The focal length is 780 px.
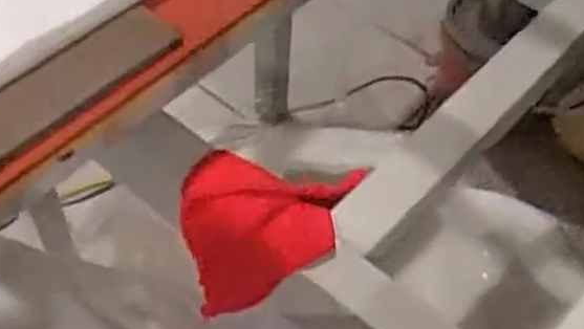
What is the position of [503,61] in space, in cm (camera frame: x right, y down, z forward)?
(16.5, -8.1, 61.0)

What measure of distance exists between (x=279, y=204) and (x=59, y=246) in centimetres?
35.9

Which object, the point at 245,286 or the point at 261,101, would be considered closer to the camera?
the point at 245,286

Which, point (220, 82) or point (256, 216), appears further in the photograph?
point (220, 82)

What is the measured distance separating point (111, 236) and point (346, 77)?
2.593 feet

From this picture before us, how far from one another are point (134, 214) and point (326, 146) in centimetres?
25.8

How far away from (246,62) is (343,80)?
44.7cm

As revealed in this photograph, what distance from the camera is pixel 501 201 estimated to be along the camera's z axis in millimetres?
831

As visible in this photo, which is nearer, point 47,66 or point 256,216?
point 47,66

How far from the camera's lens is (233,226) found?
0.519 meters

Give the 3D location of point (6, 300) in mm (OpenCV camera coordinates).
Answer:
(-251, 119, 680)

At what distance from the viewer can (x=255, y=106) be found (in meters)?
1.315

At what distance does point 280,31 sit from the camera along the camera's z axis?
116.9cm

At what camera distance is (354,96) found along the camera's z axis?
1.672 metres

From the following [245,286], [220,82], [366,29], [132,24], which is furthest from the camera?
[366,29]

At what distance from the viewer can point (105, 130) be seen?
0.452 metres

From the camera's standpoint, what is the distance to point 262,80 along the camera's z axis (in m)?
1.272

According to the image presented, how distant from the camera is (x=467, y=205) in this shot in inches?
31.63

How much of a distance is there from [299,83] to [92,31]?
1.157 metres

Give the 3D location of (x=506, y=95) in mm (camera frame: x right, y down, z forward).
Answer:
(166, -53, 606)

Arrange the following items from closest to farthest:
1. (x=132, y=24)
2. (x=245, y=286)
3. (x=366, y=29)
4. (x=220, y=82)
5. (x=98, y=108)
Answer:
1. (x=98, y=108)
2. (x=132, y=24)
3. (x=245, y=286)
4. (x=220, y=82)
5. (x=366, y=29)

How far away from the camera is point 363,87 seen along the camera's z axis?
1.660m

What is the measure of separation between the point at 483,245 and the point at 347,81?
2.931 feet
